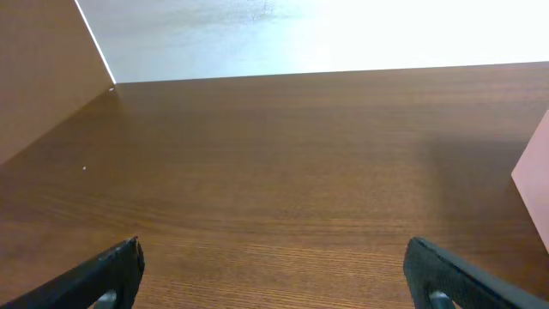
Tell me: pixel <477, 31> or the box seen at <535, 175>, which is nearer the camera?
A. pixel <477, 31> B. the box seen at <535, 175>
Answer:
B
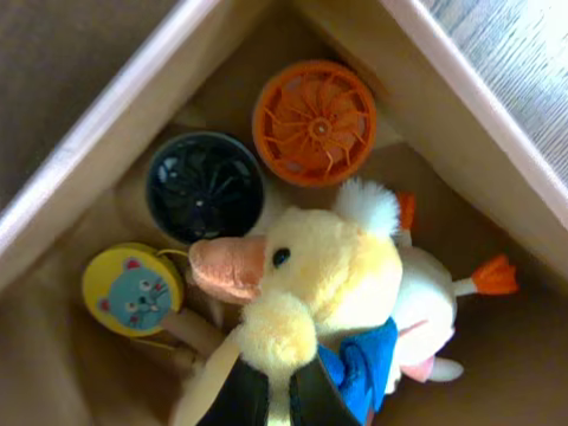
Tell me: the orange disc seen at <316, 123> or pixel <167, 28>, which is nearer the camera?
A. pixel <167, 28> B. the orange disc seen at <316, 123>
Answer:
A
